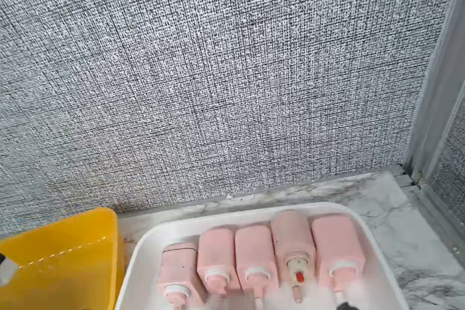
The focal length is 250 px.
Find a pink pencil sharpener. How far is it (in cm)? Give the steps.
Location: (180, 284)
Opposite edges: (158, 290), (200, 280)
Size in pixels = √((200 − 158)² + (290 − 280)²) = 43 px
Real size ≈ 6.0 cm
Distance from the camera = focal length × real size ÷ size in pixels = 250 × 6.0 ÷ 43 = 34.9 cm
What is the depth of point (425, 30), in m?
0.384
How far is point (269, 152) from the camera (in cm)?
51.7
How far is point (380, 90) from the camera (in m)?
0.438
